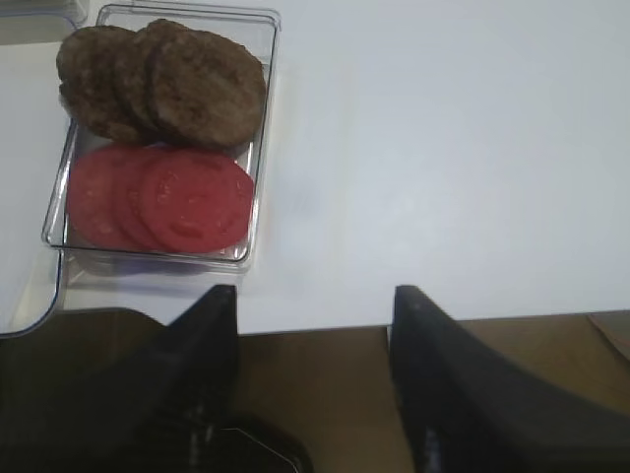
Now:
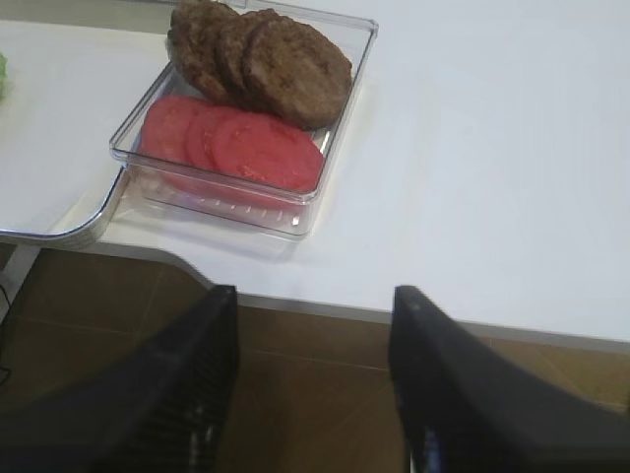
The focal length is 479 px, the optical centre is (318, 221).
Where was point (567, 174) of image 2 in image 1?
[480, 149]
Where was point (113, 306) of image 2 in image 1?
hidden
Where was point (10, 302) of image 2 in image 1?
out of view
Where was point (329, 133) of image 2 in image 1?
[252, 146]
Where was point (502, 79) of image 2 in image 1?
[417, 37]
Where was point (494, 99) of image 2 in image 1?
[410, 66]
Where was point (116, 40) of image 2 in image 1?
[5, 60]
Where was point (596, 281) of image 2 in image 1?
[503, 261]
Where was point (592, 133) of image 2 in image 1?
[504, 93]
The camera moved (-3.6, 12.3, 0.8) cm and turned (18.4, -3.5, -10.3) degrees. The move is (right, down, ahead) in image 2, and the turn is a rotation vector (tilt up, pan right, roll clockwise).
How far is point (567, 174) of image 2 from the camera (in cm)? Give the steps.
Match in image 1: (480, 149)
Lens distortion: small
Without the rotation = (480, 149) rotated by (-18.4, 3.5, 10.3) degrees = (512, 338)
Parallax in y = 338 - 174 = 164 px
Pixels from centre = 338 - 221 = 117 px
Depth = (focal length × move down - pixels from centre × move ahead) / parallax = (479 × 12.3 - 117 × 0.8) / 164 = (5891.7 - 93.6) / 164 = 5798.1 / 164 = 35.4 cm
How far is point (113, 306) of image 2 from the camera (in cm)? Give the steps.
Match in image 1: hidden, so can't triangulate
Depth ≈ 119.8 cm
